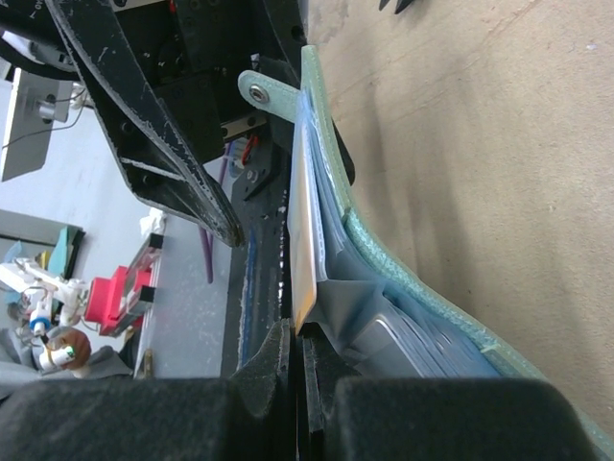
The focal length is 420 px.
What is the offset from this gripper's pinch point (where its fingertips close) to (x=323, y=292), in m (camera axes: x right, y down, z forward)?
(0.008, -0.022, -0.042)

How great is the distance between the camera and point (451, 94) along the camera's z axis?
8.72 inches

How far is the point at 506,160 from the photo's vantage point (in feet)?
0.597

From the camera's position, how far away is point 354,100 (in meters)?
0.311

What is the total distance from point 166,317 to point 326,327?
1.992 ft

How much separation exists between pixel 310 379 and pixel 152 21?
180 mm

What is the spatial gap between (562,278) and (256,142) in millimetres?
351

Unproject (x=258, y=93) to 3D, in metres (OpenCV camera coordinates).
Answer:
(-0.023, -0.063, 0.194)

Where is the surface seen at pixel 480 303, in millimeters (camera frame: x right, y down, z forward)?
(74, 31, 177)

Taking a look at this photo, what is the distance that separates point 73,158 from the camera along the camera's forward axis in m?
2.711

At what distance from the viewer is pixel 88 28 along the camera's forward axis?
166 mm

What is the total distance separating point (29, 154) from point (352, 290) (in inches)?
55.29

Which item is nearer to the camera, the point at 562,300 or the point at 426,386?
the point at 426,386

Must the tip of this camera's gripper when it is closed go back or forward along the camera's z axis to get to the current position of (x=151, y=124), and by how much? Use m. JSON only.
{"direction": "forward", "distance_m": 0.030}

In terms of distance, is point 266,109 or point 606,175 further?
point 266,109

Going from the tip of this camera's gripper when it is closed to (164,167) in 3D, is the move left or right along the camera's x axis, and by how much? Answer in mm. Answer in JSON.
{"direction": "left", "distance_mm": 64}

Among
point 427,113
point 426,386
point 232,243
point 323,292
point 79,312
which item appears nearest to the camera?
point 426,386

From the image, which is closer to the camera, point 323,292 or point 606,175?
point 323,292

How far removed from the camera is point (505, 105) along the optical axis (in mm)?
189

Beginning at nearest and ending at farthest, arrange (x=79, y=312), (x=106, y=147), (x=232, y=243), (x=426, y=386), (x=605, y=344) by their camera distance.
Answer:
(x=426, y=386) → (x=605, y=344) → (x=232, y=243) → (x=79, y=312) → (x=106, y=147)

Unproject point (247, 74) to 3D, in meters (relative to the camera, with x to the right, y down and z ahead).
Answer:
(-0.027, -0.071, 0.190)

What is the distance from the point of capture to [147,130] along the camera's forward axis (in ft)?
0.582

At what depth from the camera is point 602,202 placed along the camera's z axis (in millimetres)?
144

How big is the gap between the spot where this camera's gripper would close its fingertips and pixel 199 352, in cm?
36.3

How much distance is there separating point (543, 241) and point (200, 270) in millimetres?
455

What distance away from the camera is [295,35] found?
208mm
